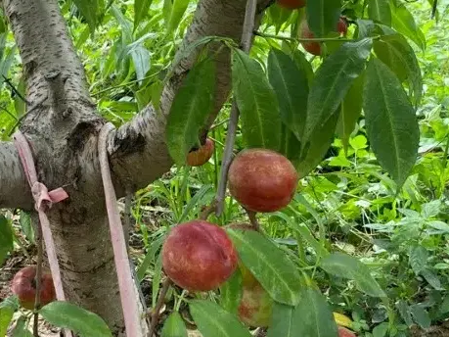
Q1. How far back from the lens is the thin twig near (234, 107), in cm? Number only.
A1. 84.7

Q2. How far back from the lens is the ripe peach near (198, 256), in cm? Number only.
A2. 80.8

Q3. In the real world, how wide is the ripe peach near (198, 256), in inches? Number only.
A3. 2.3

